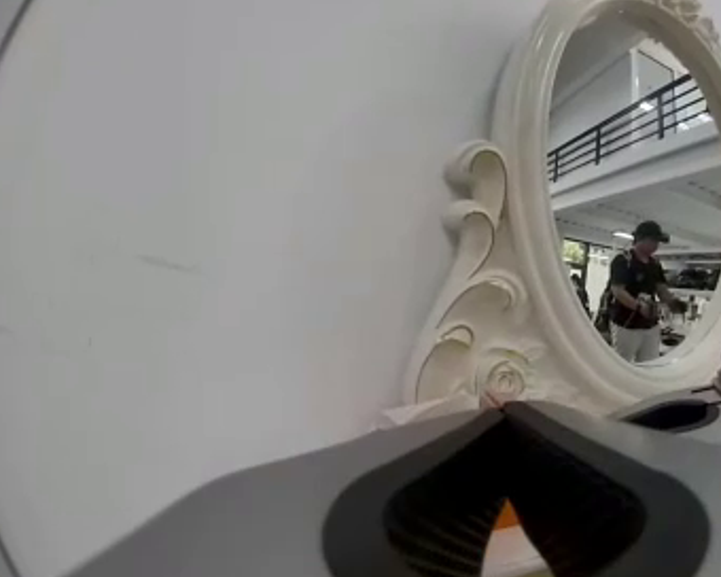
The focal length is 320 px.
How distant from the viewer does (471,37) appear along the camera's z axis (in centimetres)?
27.7

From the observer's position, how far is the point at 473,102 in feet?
0.932

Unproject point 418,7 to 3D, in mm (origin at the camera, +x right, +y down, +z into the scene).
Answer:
(38, -308, 279)

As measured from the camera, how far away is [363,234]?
1.007 feet

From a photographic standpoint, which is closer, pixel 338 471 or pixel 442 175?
pixel 338 471

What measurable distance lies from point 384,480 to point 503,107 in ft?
1.068

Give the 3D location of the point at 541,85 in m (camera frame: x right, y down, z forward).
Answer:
(0.168, -0.208, 0.247)

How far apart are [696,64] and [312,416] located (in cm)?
76.5

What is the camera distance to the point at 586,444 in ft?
0.210

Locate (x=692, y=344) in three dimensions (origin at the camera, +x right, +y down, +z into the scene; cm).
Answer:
(47.2, 10.1, 30.0)

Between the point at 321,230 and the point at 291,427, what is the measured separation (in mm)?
198

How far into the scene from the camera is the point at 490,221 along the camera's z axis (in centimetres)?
27.3

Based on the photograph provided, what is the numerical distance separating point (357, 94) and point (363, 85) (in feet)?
0.037

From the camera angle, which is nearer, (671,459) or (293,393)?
(671,459)

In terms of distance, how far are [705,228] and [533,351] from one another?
427 mm

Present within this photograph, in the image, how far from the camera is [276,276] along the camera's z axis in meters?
0.318

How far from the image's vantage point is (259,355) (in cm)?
32.7

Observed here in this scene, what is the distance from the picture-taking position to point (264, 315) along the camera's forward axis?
32.2cm

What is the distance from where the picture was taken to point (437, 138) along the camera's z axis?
0.291 m

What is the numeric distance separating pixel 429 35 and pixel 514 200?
20.7 centimetres

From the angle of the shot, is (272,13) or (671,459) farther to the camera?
(272,13)
